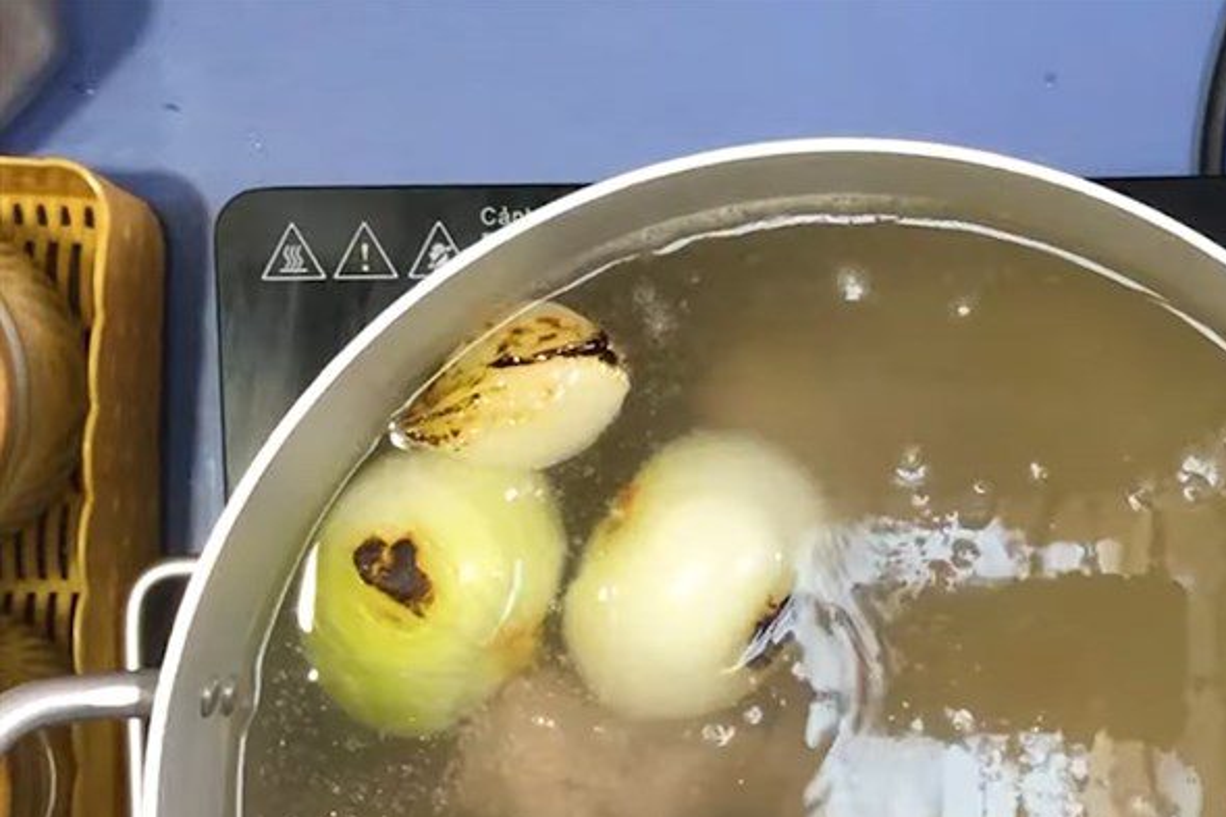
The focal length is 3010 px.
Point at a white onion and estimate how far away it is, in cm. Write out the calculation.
Position in the image: (690, 574)
Opposite edges: (611, 705), (767, 443)
Apparent span = sqrt((767 - 611)^2 + (705 - 443)^2) = 305 px
Physical span: about 6.7 cm
Depth = focal length * physical span / apparent span = 3010 * 6.7 / 305 = 66.1 cm
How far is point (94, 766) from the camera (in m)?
0.721
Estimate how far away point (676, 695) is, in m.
0.674
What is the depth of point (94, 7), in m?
0.737
